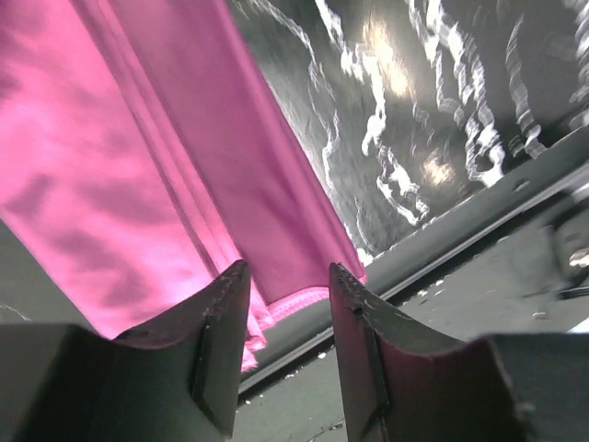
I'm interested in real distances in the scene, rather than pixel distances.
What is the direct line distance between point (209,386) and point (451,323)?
23.9 centimeters
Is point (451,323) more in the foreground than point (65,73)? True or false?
false
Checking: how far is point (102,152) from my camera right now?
18.7 centimeters
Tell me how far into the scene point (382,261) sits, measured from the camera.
25.0 centimeters
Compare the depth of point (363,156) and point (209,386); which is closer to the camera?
point (209,386)
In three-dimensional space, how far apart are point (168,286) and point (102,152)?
8.4 centimeters
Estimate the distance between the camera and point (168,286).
21.4 centimeters
